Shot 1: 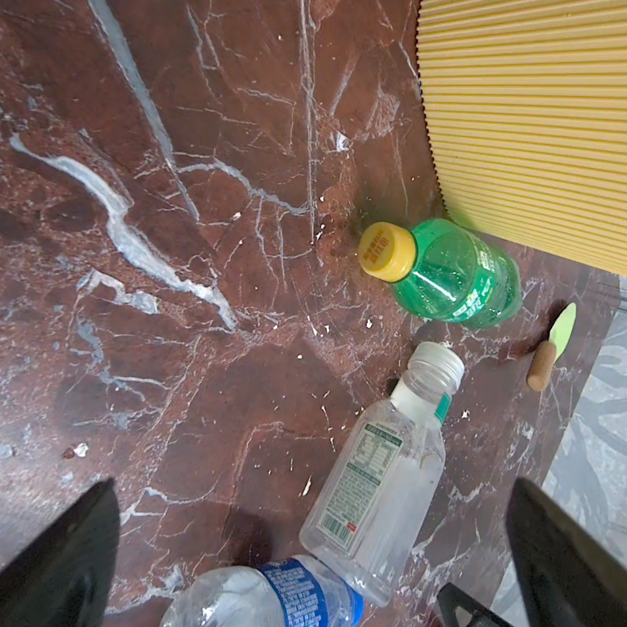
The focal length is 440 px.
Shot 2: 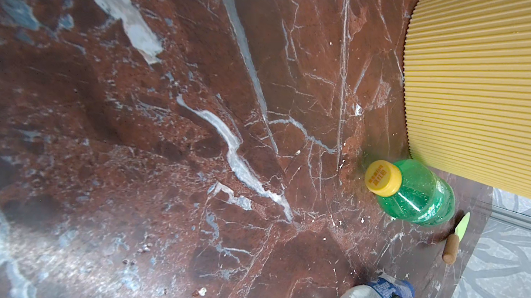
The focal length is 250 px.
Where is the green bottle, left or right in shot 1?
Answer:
Right
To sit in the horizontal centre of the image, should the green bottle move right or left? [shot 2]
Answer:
Left
